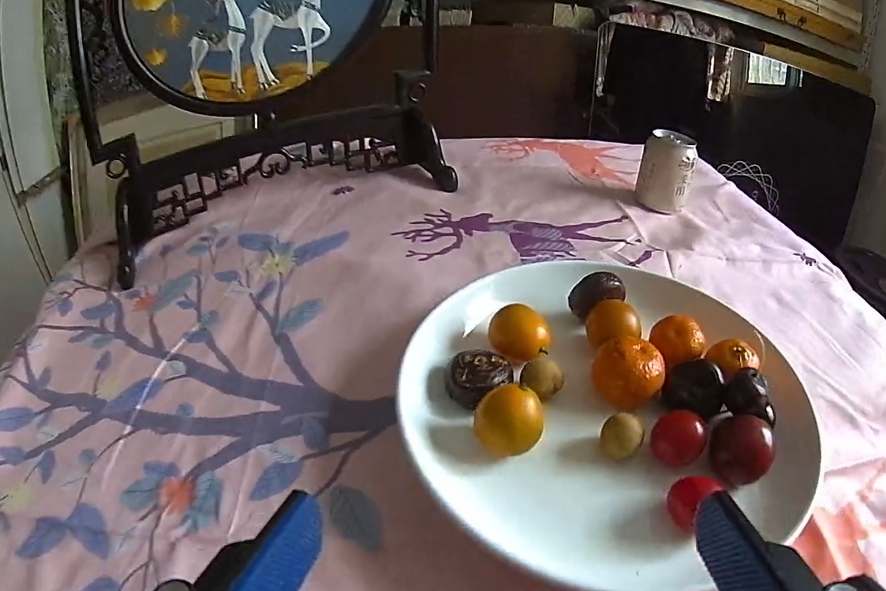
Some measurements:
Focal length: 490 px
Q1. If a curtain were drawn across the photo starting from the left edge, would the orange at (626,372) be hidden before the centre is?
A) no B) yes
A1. A

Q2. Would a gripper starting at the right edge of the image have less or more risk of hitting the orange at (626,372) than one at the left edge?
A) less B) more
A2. B

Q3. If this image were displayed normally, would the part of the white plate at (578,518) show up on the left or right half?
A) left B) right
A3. B

